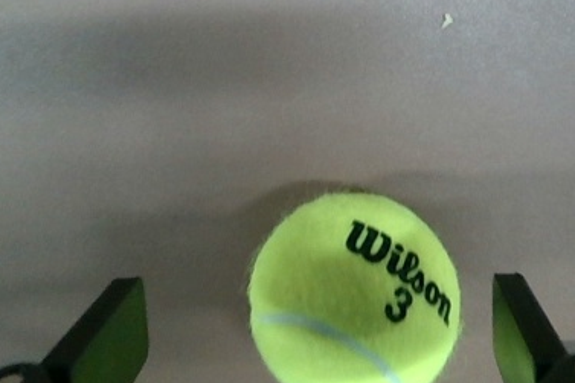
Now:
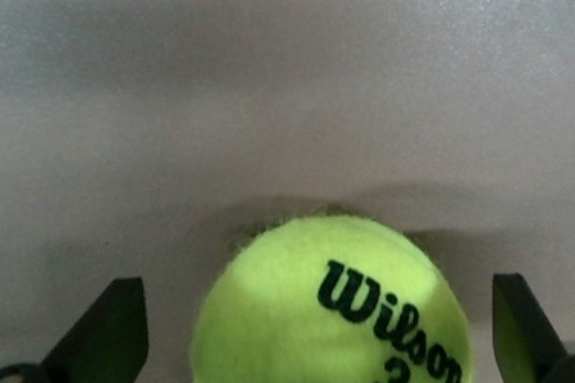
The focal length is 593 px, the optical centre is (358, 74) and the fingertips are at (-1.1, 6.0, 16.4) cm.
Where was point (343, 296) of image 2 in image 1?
[364, 244]
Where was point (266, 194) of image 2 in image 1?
[300, 177]
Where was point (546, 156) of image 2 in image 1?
[521, 150]
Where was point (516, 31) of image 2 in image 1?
[496, 52]
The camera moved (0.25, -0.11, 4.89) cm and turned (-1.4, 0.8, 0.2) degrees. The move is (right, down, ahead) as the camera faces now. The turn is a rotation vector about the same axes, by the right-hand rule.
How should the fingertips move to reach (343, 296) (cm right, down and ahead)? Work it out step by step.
Match in image 1: (364, 244)
Lens distortion: small
Without the rotation = (364, 244) rotated by (1.4, -0.8, -0.2) degrees = (356, 228)
Disparity in y = 228 - 296 = -68 px
Pixels from centre = 228 - 74 = 154 px
Depth = (focal length * move down - pixels from centre * move ahead) / disparity = (593 * (-0.11) - 154 * 4.89) / (-68) = (-65.23 - 753.06) / (-68) = -818.29 / (-68) = 12.0 cm
Right of the camera = (x - centre x) * depth / focal length = (343 - 358) * 12.0 / 593 = -0.3 cm
Down from the camera = (y - centre y) * depth / focal length = (296 - 74) * 12.0 / 593 = 4.5 cm
Offset = (right, down, depth) - fingertips = (-0.3, 4.5, 12.0) - (-1.1, 6.0, 16.4) = (0.8, -1.5, -4.4) cm
Is that point where the fingertips would close? no
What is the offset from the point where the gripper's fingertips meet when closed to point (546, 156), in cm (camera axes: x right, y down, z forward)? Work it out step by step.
Match in image 1: (521, 150)
Lens distortion: small
Without the rotation = (521, 150) rotated by (1.4, -0.8, -0.2) degrees = (512, 135)
Disparity in x = 512 - 546 = -34 px
Pixels from centre = 512 - 358 = 154 px
Depth = (focal length * move right - pixels from centre * move ahead) / disparity = (593 * 0.25 - 154 * 4.89) / (-34) = (148.25 - 753.06) / (-34) = -604.81 / (-34) = 17.8 cm
Right of the camera = (x - centre x) * depth / focal length = (546 - 358) * 17.8 / 593 = 5.6 cm
Down from the camera = (y - centre y) * depth / focal length = (156 - 74) * 17.8 / 593 = 2.5 cm
Offset = (right, down, depth) - fingertips = (5.6, 2.5, 17.8) - (-1.1, 6.0, 16.4) = (6.7, -3.5, 1.4) cm
Is that point where the fingertips would close? no
